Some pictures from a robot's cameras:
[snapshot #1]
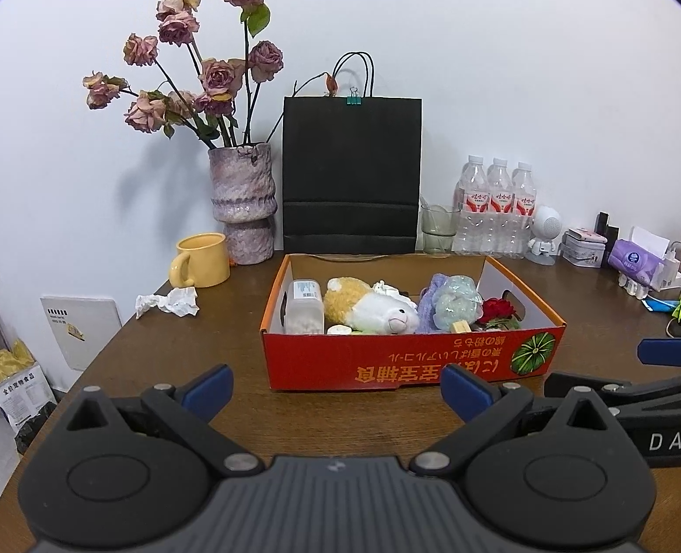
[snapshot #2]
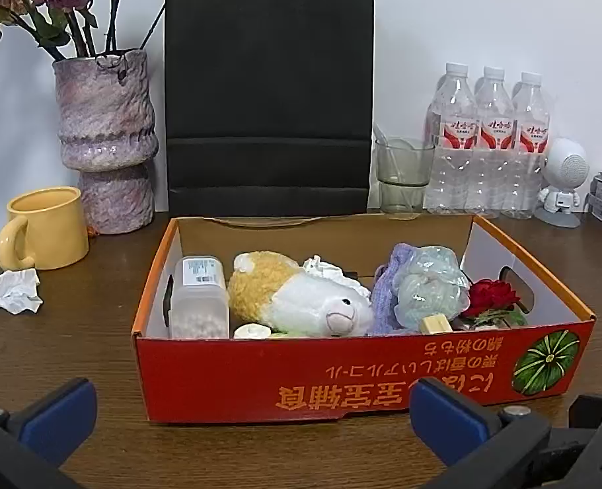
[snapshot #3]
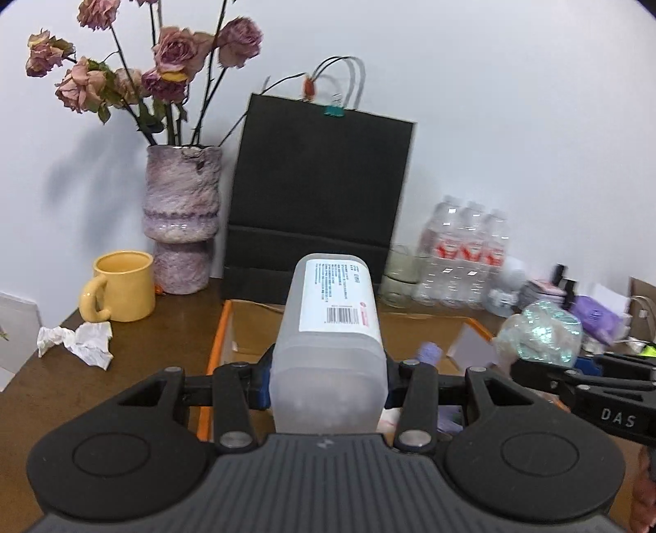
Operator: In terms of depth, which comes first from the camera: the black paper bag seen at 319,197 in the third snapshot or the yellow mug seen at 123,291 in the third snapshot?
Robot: The yellow mug, I think.
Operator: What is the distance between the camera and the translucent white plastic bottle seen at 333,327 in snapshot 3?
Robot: About 106 mm.
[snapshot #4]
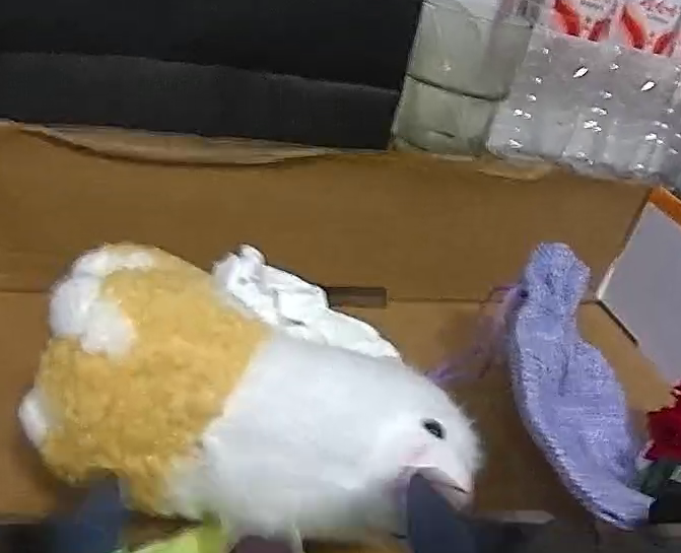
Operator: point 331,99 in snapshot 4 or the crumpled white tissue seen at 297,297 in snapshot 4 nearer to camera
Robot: The nearer one is the crumpled white tissue seen at 297,297 in snapshot 4.
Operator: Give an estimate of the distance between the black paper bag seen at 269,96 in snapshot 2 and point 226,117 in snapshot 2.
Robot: approx 58 mm
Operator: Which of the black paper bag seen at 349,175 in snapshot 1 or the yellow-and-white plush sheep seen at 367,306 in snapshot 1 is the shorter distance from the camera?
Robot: I'd say the yellow-and-white plush sheep.
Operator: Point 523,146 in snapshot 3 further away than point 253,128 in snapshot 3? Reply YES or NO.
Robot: YES.
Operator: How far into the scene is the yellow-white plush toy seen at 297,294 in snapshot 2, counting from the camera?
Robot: Close to 376 mm.
